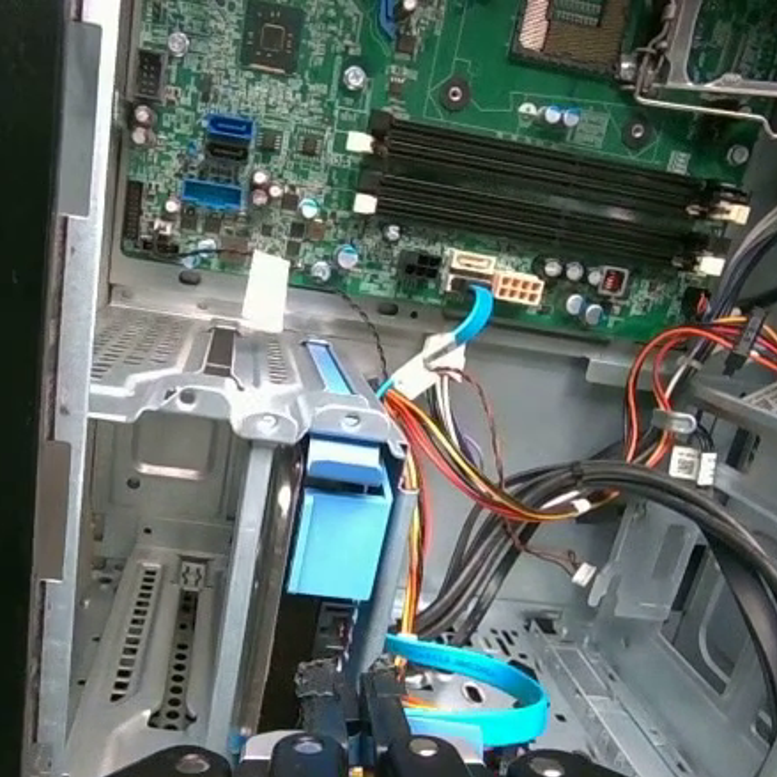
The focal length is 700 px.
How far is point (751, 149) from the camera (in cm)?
28.0
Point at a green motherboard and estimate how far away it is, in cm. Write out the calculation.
Position in the image: (491, 89)
Edge pixels: (130, 114), (739, 182)
Apparent span = √((739 - 130)² + (182 - 114)²) = 613 px
Real span ≈ 24.3 cm
Depth = focal length · real span / apparent span = 700 · 24.3 / 613 = 27.7 cm
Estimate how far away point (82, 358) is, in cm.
13.9
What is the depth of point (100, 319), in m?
0.26
